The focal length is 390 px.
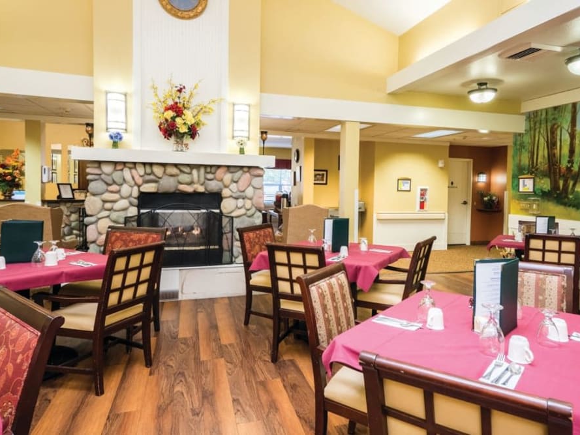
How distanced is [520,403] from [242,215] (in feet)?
14.7

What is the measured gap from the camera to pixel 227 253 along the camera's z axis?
5.10 m

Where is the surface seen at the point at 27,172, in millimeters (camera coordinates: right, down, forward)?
(-4781, -819, 7255)

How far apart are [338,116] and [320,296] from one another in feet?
13.9

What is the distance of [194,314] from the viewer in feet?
13.8

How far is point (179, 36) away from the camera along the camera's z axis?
4.74 metres

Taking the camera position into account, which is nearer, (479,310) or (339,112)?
(479,310)

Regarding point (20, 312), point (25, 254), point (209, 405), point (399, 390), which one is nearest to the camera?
point (399, 390)

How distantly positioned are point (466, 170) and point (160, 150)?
7.78 metres

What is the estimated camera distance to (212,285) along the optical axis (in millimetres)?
4843

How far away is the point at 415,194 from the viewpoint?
28.1 ft

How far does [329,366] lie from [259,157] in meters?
3.63

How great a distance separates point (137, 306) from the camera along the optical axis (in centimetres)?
289

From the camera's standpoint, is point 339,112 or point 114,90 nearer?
point 114,90

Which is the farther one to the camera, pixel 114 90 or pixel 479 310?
pixel 114 90

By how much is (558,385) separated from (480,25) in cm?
446

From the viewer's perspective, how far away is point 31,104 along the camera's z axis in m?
5.89

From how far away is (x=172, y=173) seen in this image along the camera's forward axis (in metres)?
4.82

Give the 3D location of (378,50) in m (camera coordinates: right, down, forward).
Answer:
(1.32, -2.50, 5.81)

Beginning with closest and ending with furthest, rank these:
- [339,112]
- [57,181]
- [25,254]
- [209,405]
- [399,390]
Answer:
[399,390]
[209,405]
[25,254]
[339,112]
[57,181]

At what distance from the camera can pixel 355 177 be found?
586 cm

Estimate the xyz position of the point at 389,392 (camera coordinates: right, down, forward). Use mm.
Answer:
(255, 446, 989)

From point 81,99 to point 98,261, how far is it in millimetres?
2632
